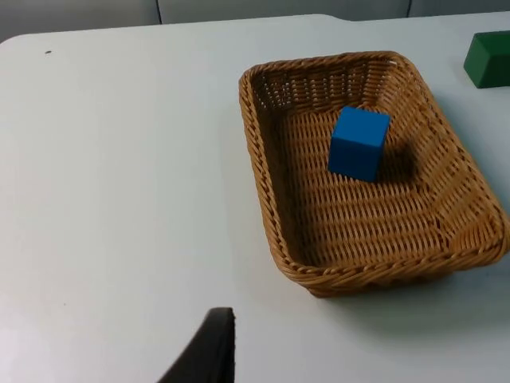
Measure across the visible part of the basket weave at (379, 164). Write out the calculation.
Actual span ≈ 19.5 cm
Edges: (257, 190), (462, 147)
Span in the image = √((462 − 257)² + (190 − 147)²) = 209 px
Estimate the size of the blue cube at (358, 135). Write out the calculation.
Actual span ≈ 6.8 cm
Edges: (349, 176), (365, 110)
Span in the image = √((365 − 349)² + (176 − 110)²) = 68 px
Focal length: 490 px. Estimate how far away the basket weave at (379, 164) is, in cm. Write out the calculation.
Depth = focal length × actual span ÷ span in the image = 490 × 19.5 ÷ 209 = 45.7 cm
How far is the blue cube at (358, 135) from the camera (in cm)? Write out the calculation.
Depth = focal length × actual span ÷ span in the image = 490 × 6.8 ÷ 68 = 49.0 cm
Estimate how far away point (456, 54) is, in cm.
67.3
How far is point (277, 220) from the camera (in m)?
0.41
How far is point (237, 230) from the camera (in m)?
0.49
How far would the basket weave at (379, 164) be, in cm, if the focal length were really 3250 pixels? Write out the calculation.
Depth = focal length × actual span ÷ span in the image = 3250 × 19.5 ÷ 209 = 303.2 cm
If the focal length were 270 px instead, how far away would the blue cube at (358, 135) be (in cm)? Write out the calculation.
Depth = focal length × actual span ÷ span in the image = 270 × 6.8 ÷ 68 = 27.0 cm
